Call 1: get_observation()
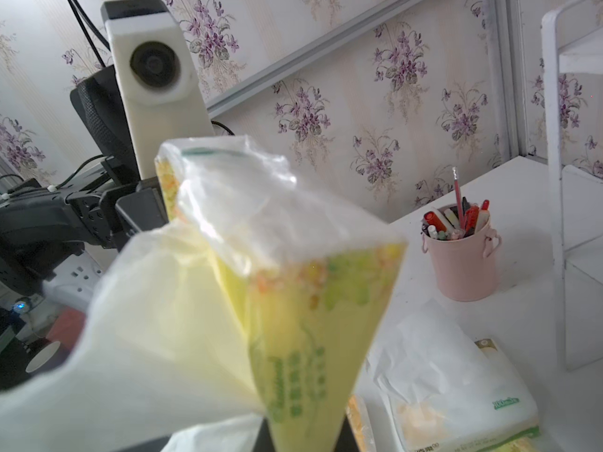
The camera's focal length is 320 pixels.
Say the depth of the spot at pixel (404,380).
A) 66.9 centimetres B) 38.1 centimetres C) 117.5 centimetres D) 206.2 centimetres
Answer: B
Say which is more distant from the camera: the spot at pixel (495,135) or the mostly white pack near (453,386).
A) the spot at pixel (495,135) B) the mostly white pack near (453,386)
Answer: A
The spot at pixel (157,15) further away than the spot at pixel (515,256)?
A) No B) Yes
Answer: A
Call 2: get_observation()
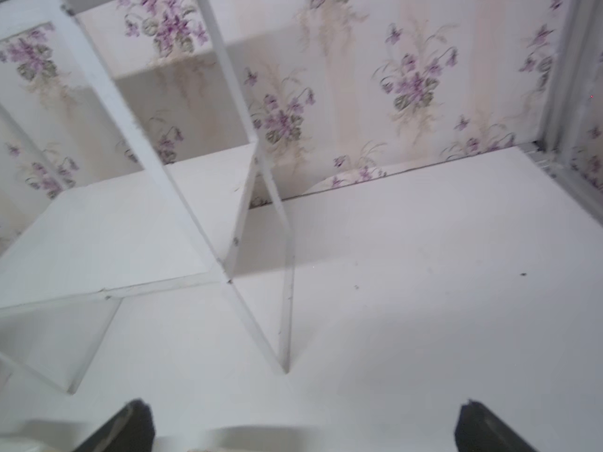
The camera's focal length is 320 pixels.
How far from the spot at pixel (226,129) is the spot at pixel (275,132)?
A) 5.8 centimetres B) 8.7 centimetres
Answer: B
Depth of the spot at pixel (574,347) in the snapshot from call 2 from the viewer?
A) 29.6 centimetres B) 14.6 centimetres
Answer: A
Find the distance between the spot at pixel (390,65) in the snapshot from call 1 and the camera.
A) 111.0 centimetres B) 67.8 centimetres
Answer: B
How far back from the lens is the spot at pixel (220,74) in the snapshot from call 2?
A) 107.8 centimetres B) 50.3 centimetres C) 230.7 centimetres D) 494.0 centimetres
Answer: B
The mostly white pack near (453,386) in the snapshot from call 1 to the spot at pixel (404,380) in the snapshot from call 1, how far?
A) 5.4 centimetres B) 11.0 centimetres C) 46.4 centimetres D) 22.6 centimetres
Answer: A
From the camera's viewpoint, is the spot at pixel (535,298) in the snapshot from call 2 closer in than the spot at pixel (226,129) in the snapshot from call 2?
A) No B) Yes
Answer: B
